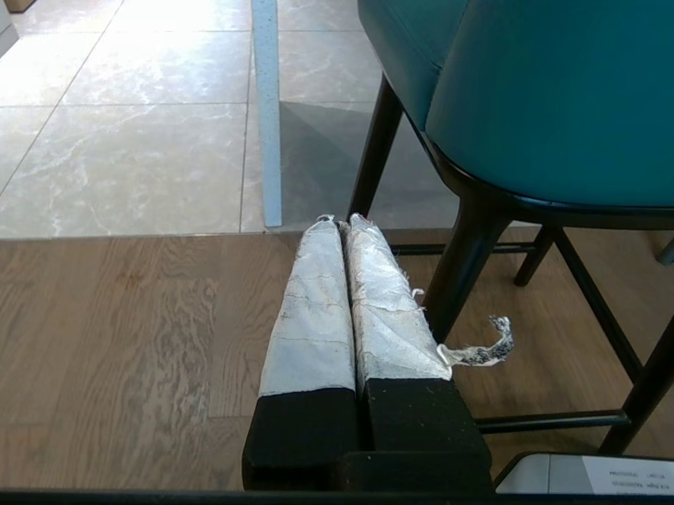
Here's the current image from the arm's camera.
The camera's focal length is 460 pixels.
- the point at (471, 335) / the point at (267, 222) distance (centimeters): 51.1
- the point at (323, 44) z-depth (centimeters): 178.7
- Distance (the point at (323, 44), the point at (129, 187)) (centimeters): 103.2
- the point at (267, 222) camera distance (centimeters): 107.1
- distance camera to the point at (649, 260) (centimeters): 110.6
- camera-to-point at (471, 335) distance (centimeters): 92.2
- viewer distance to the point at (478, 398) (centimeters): 83.2
